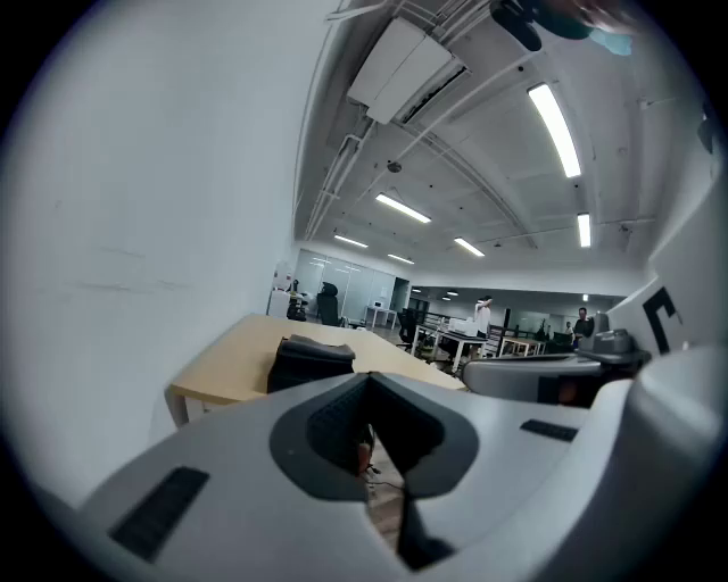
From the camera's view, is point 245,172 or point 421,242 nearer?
point 245,172

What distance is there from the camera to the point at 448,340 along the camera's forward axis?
2.97 metres

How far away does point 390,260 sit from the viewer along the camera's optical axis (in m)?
5.15

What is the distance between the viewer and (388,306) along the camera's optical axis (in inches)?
197.13

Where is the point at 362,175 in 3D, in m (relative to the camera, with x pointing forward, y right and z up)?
(2.979, -0.054, 2.257)

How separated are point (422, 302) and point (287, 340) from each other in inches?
195.00

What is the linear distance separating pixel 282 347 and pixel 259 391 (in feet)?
0.53

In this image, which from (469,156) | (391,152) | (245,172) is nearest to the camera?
(245,172)

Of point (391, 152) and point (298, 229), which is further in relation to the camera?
point (298, 229)

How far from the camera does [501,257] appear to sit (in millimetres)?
4330

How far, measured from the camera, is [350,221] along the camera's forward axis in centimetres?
485.2

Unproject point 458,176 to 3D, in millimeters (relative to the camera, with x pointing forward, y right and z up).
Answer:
(2486, 1665, 2029)

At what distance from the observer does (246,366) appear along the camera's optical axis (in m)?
0.44

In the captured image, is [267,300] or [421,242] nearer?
[267,300]

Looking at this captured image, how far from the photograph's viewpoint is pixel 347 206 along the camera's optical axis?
13.423ft

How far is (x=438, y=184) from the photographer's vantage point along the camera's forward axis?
9.299 feet

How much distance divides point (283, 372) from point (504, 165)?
10.945 ft

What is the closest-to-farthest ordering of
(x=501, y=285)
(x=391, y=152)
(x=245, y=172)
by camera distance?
(x=245, y=172), (x=391, y=152), (x=501, y=285)

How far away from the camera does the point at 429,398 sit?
0.231ft

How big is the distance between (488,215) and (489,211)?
0.14m

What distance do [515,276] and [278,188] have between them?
226.74 inches

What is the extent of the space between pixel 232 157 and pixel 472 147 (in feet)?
9.01

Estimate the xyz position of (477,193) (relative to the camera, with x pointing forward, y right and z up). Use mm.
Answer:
(2719, 2176, 1890)
